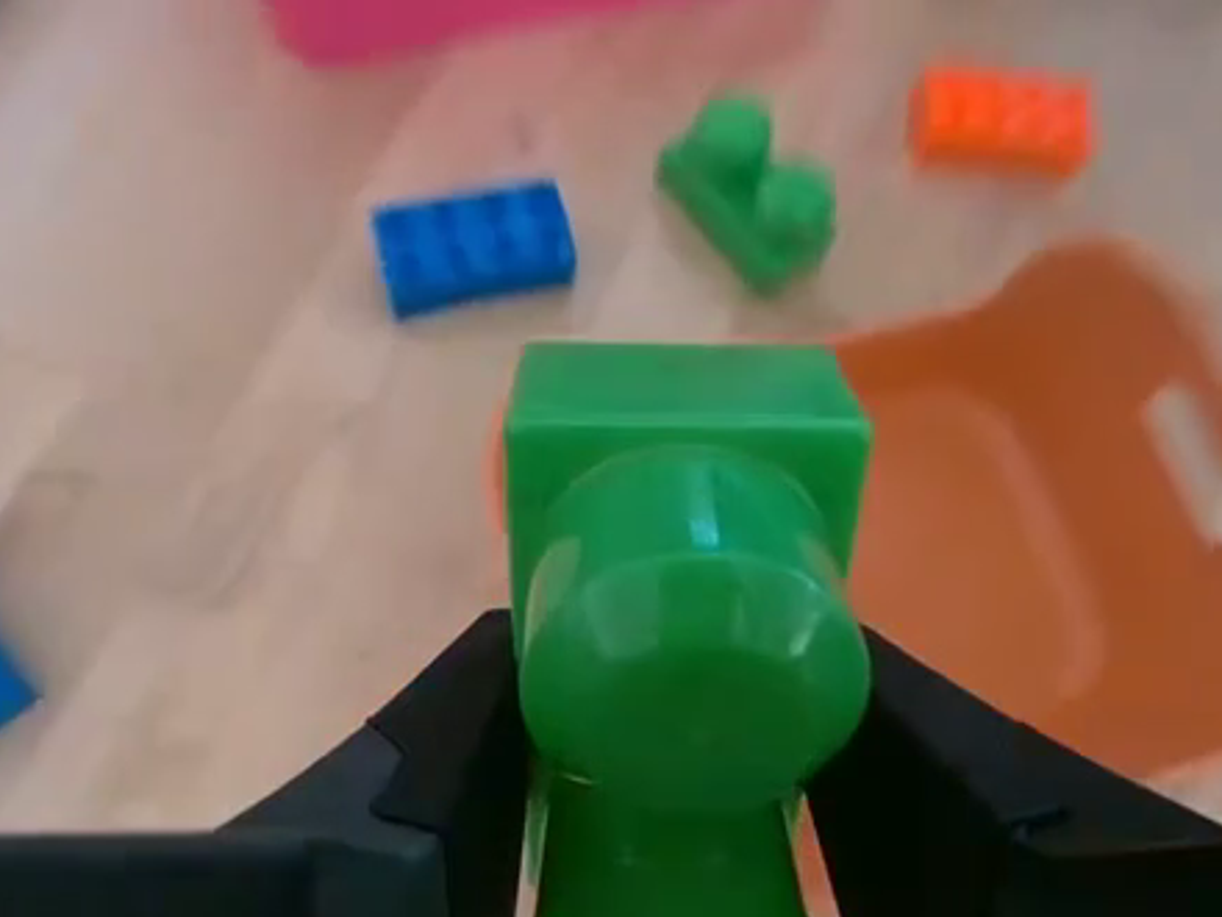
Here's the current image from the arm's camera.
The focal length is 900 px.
gripper aperture needed for the orange block @ x=998, y=120 (cm)?
3.2
Need to know how long the orange block @ x=998, y=120 is before moving on. Answer in cm.
6.4
